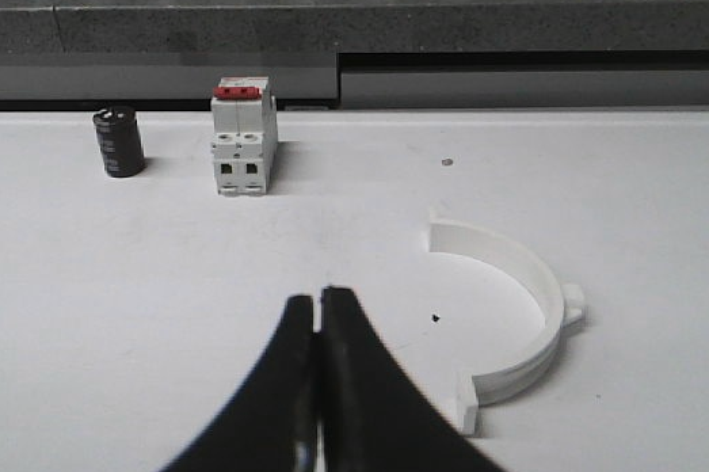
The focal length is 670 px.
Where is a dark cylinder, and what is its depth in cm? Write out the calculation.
Pixel: (114, 122)
Opposite edges: (112, 107), (126, 177)
Apparent size = √((126 - 112)² + (177 - 107)²) = 71 px
Physical size ≈ 5.2 cm
Distance = focal length × physical size / apparent size = 670 × 5.2 / 71 = 49.1 cm
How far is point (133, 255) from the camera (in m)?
0.417
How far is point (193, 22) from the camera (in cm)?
53.2
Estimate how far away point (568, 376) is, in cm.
32.1
